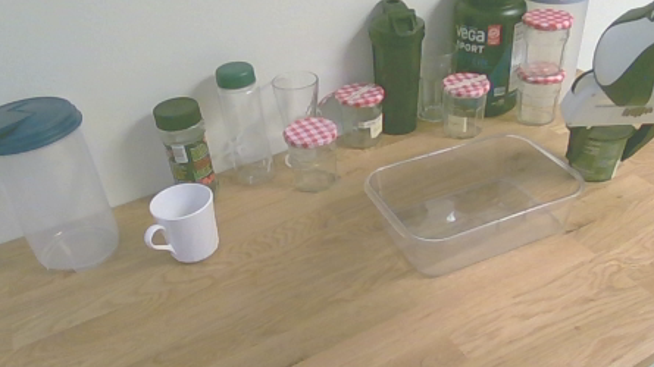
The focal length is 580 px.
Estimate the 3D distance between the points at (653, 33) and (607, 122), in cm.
25.8
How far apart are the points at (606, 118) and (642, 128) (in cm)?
9.7
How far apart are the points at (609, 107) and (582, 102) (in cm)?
4.4
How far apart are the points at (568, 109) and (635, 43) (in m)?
0.208
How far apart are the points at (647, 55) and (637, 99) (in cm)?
5.7
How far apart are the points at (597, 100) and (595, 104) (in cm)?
1.2
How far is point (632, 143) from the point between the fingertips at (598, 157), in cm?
5.1
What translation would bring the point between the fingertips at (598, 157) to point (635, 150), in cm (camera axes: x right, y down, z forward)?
4.5, -0.9, -2.5
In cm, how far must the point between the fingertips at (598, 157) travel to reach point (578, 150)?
6.2
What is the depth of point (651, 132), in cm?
83.7
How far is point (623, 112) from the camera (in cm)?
78.1
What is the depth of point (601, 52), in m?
0.616
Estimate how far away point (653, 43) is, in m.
0.549
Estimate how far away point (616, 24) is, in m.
0.606
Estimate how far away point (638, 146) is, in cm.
86.1
